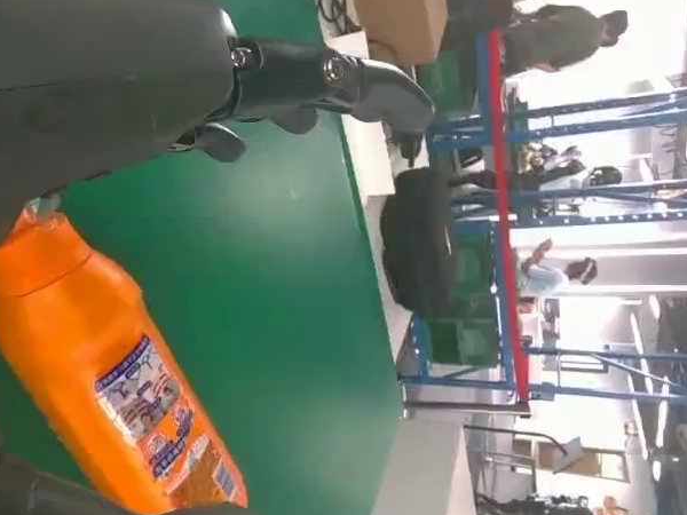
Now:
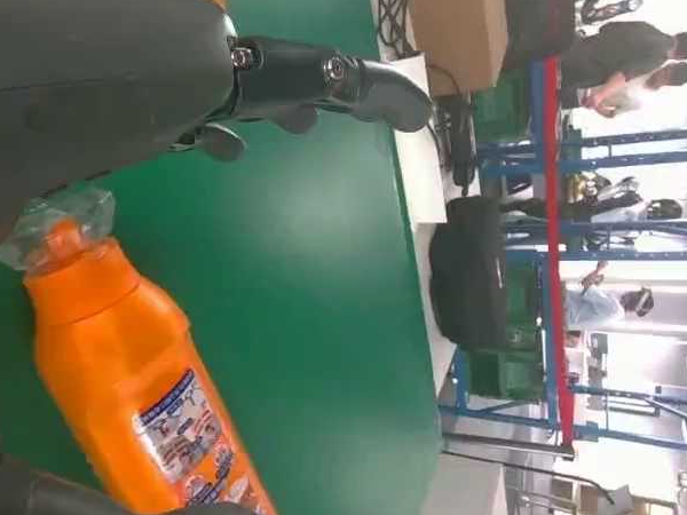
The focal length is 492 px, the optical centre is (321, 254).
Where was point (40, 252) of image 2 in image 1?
out of view
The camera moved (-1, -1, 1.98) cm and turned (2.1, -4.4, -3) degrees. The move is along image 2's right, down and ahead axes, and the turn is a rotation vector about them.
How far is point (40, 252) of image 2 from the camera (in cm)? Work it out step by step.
Match in image 1: out of view, so can't triangulate
Depth by eye ≈ 20.5 cm
